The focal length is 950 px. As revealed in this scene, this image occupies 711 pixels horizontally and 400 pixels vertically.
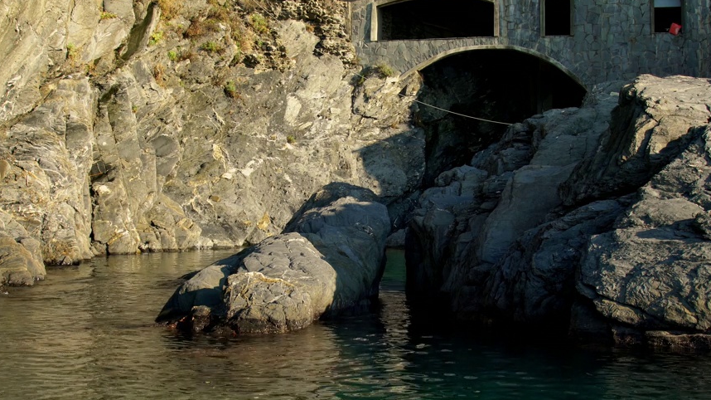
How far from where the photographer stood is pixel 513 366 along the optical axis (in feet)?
43.0

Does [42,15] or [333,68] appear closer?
[42,15]

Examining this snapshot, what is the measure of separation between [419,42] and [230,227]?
10.8 meters

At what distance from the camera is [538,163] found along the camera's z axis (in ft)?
65.9

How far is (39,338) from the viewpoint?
15080 mm

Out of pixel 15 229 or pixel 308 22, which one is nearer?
pixel 15 229

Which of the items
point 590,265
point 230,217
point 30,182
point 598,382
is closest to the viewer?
point 598,382

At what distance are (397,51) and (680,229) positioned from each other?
82.9 ft

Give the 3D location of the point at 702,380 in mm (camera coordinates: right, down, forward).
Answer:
(4359, 2265, 11929)

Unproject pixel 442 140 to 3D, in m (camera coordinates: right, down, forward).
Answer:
(3.84, -2.60, 41.72)

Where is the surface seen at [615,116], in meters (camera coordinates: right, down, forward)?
(4.98, -1.60, 18.20)

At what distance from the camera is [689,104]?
16.8 meters

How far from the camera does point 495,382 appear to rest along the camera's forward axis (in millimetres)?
12181

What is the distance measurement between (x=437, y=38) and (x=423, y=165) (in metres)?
5.31

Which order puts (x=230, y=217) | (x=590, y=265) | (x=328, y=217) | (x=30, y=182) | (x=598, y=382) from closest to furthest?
(x=598, y=382) < (x=590, y=265) < (x=328, y=217) < (x=30, y=182) < (x=230, y=217)

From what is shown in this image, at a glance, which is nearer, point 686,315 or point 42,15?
point 686,315

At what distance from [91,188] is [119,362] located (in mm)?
17802

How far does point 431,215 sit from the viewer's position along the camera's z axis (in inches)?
803

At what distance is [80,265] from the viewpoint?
26230 millimetres

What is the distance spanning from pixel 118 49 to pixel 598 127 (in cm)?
1586

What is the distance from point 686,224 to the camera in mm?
14490

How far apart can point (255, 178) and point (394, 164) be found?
6.30 metres

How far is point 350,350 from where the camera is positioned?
14.3m
